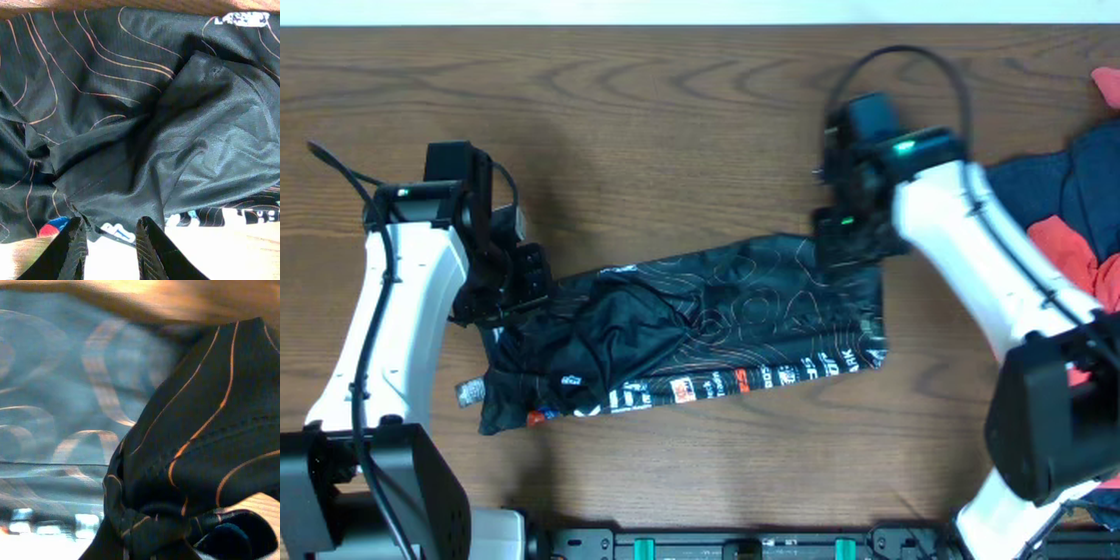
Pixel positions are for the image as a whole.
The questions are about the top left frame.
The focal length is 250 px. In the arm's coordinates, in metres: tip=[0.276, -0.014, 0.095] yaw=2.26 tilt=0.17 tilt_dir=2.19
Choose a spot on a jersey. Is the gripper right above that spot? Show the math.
Jersey: at (173, 116)
Going straight down, the gripper lands at: (89, 134)
Gap right in the picture ≈ 0.055 m
Gap up in the picture ≈ 0.012 m
Picture right, in the arm's axes = (cos(yaw), sin(yaw)) = (cos(2.26), sin(2.26)) = (-0.636, 0.772)
Picture up, in the arm's axes = (-sin(yaw), cos(yaw)) = (-0.772, -0.636)
Move = gap right * picture right + gap up * picture up = 0.055 * (-0.636, 0.772) + 0.012 * (-0.772, -0.636) = (-0.044, 0.035) m
New position = tip + move = (0.276, -0.014) + (-0.044, 0.035) = (0.232, 0.021) m
Length of the move = sqrt((-0.044)^2 + 0.035^2) = 0.056 m
Lined up (within 0.02 m)? 0.056 >= 0.02, so no
